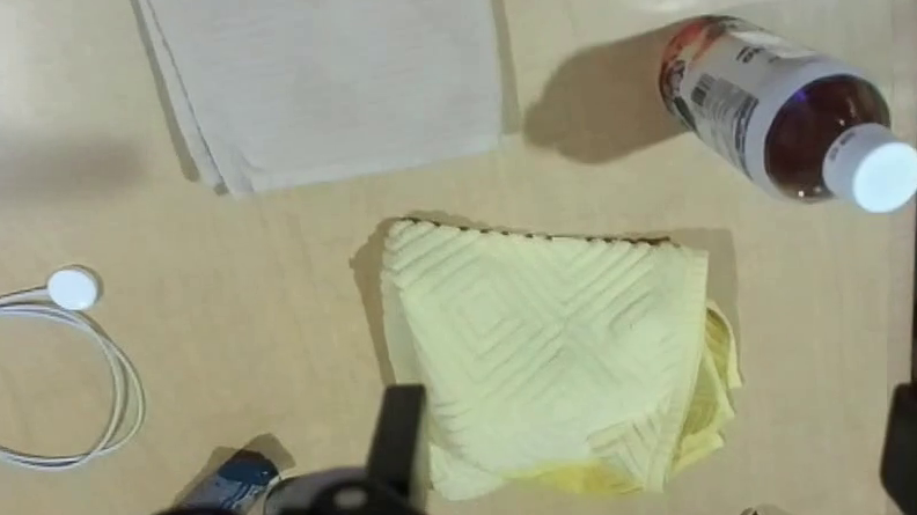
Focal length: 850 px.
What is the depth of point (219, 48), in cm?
46.1
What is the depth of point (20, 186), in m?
0.49
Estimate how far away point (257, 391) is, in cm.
58.2
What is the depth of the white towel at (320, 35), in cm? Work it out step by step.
True size ~ 18.5 cm
Edge pixels: (155, 58), (491, 12)
Apparent size = sqrt((491 - 155)**2 + (58 - 12)**2) = 339 px
Distance from the camera = focal length * true size / apparent size = 850 * 18.5 / 339 = 46.4 cm
